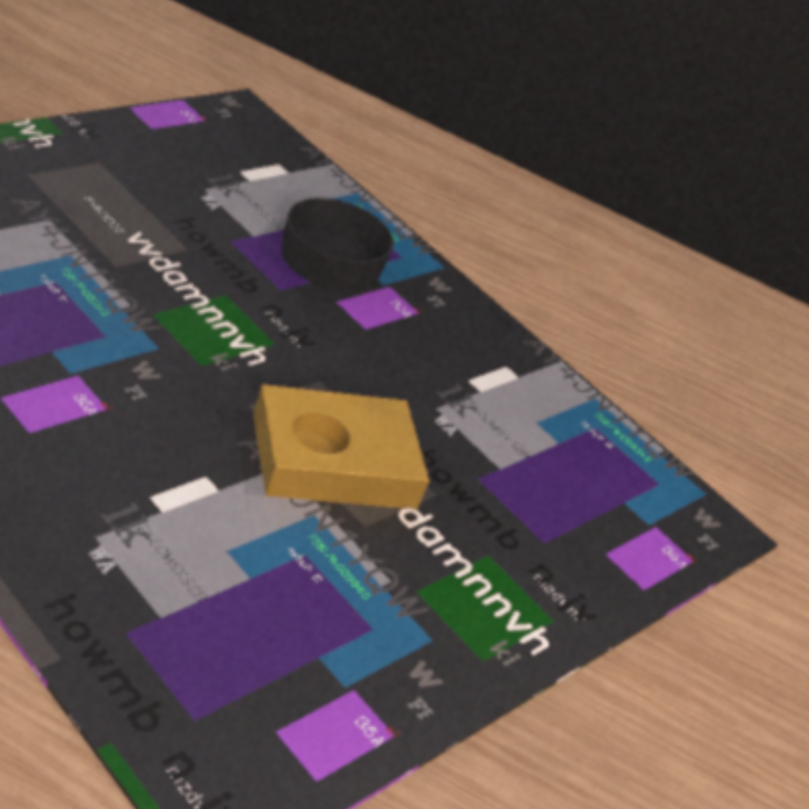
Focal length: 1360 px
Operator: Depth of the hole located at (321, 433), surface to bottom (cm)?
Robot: about 0.9cm
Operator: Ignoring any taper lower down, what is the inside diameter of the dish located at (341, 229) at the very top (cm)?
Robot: about 5.0cm
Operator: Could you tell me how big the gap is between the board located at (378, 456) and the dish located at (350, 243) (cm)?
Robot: about 9.2cm
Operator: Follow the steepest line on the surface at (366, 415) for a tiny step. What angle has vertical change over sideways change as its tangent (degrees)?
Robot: about 0 degrees
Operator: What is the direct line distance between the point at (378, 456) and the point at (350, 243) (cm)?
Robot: about 17.0cm
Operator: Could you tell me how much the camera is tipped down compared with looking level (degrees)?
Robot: about 37 degrees
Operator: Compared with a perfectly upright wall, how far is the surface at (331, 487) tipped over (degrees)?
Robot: about 0 degrees
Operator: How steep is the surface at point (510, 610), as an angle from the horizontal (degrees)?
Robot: about 0 degrees
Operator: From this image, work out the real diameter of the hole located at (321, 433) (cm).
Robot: about 2.3cm
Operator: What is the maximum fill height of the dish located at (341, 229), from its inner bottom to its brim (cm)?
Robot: about 1.6cm
